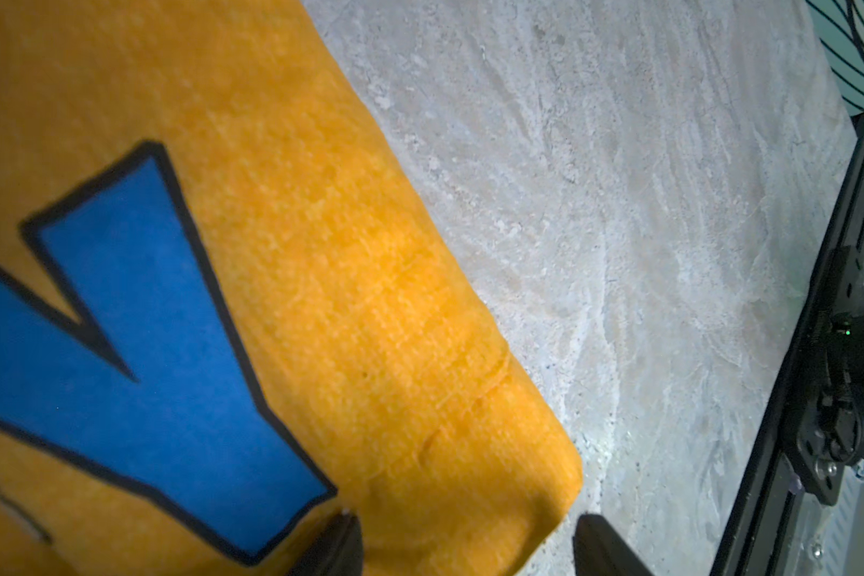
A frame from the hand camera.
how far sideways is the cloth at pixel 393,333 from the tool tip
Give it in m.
left: 0.019 meters
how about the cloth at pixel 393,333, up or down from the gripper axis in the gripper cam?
up
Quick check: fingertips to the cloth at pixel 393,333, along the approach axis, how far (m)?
~0.019 meters
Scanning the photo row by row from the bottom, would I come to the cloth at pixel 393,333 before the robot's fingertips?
no
